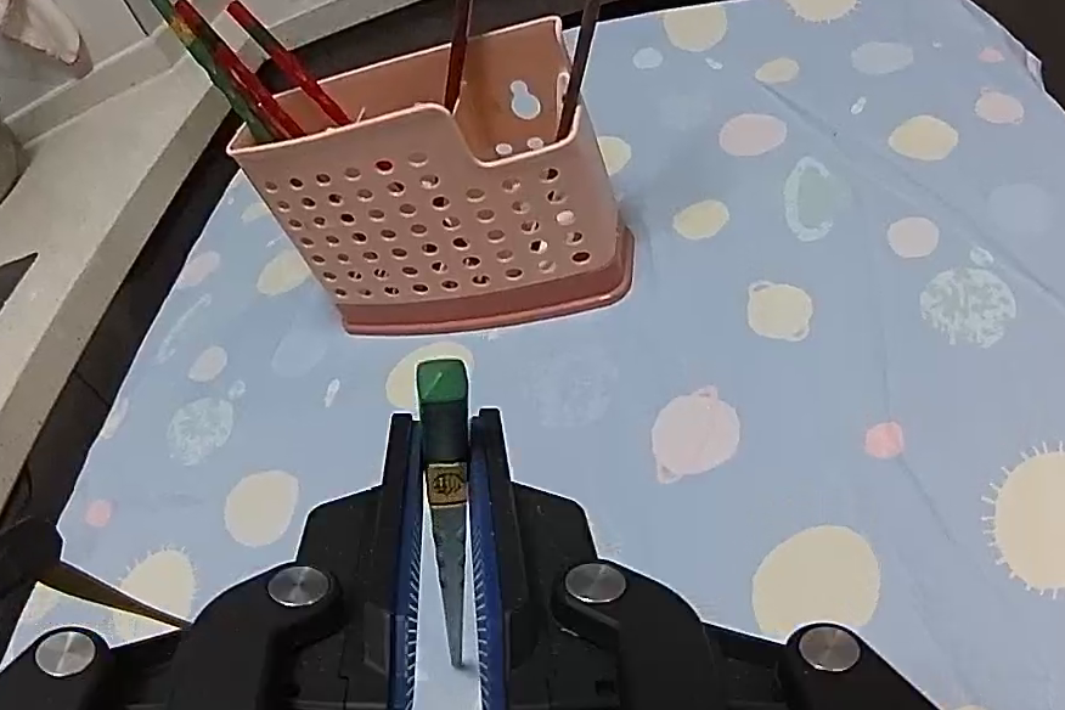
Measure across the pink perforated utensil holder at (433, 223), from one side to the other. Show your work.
Actual size ≈ 15.8 cm
Edges: (391, 61), (470, 329)
Size in the image = √((470 - 391)² + (329 - 61)²) = 279 px
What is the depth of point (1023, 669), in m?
0.18
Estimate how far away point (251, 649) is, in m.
0.07
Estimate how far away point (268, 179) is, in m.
0.40
